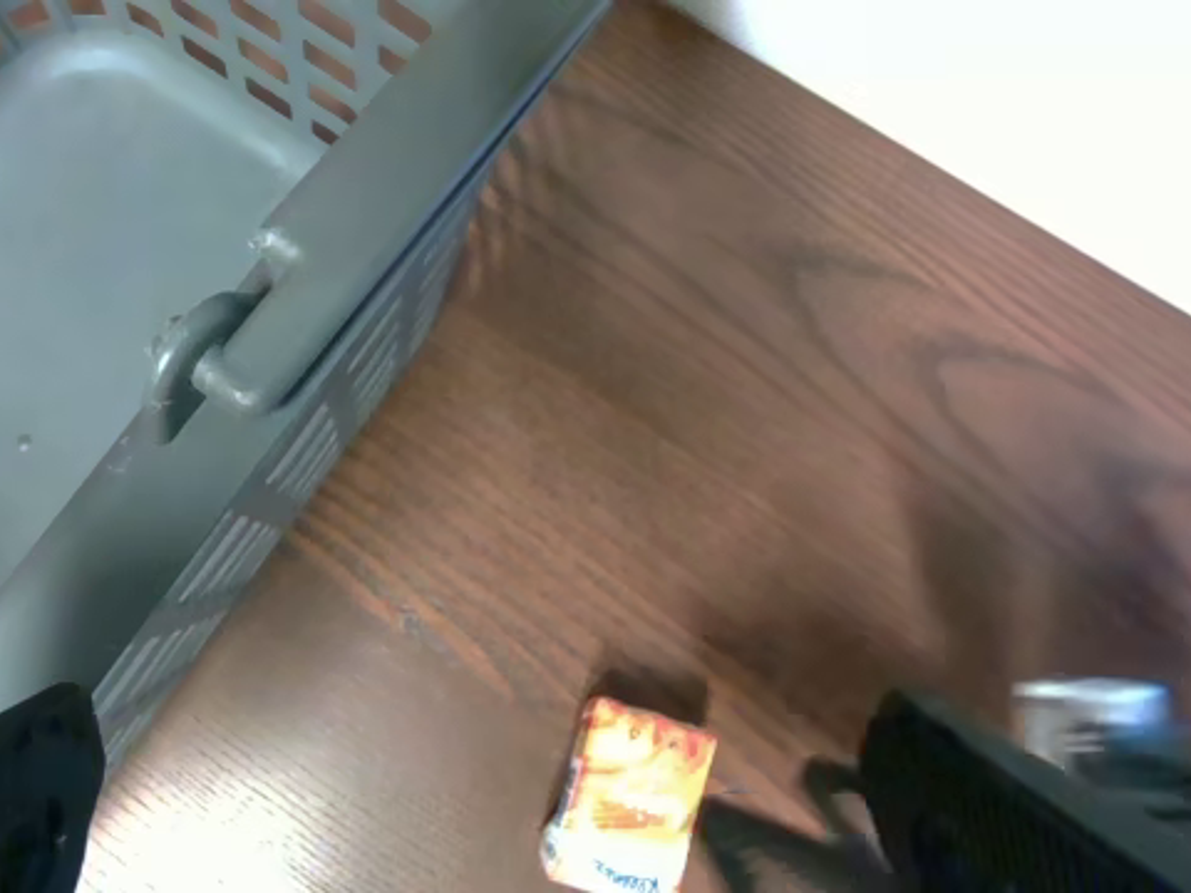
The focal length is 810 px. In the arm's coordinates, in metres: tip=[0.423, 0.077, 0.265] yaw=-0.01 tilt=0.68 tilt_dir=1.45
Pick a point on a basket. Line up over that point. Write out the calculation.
Basket: at (346, 249)
Spot straight below the gripper: (419, 657)
Error right in the image ≈ -0.022 m
Error up in the image ≈ 0.089 m
Image right, in the arm's axes = (cos(yaw), sin(yaw)) = (cos(-0.01), sin(-0.01)) = (1.000, -0.010)
Image up, in the arm's axes = (-sin(yaw), cos(yaw)) = (0.010, 1.000)
Move = error right * image right + error up * image up = -0.022 * (1.000, -0.010) + 0.089 * (0.010, 1.000) = (-0.021, 0.089) m
Goal = tip + move = (0.423, 0.077) + (-0.021, 0.089) = (0.402, 0.166) m
Length of the move = sqrt((-0.021)^2 + 0.089^2) = 0.091 m
Lined up before the move (within 0.02 m)? 0.091 >= 0.02, so no
